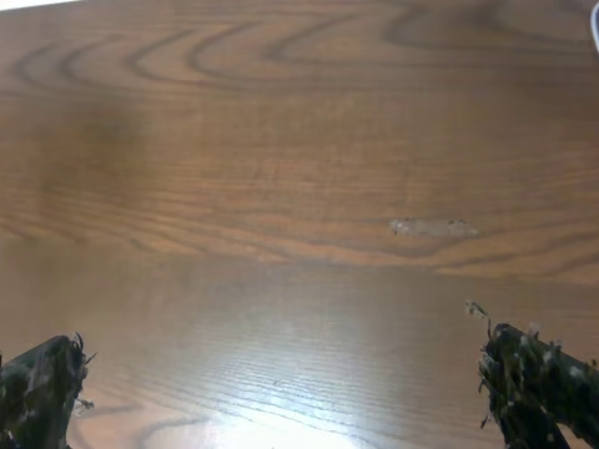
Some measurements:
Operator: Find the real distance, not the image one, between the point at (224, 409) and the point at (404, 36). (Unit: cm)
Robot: Close to 45.5 centimeters.
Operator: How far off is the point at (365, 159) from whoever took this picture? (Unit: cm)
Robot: Approximately 44.2 centimeters.
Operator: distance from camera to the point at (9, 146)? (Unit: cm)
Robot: 55.0 centimeters.
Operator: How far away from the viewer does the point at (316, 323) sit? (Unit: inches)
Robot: Depth: 16.9 inches.
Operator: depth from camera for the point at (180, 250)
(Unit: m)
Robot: The point at (180, 250) sits about 0.473 meters away.
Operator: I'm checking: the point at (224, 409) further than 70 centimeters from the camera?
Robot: No.
